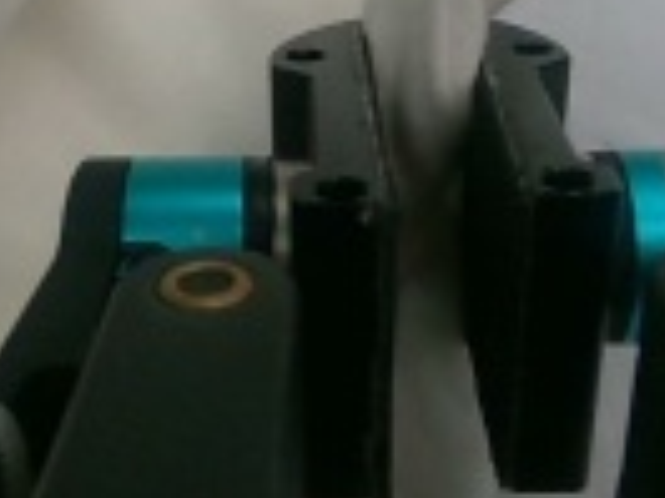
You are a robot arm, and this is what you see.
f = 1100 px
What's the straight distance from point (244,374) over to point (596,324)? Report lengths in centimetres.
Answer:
3.2
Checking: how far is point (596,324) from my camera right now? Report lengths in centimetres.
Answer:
8.4
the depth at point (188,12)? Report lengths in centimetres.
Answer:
11.6
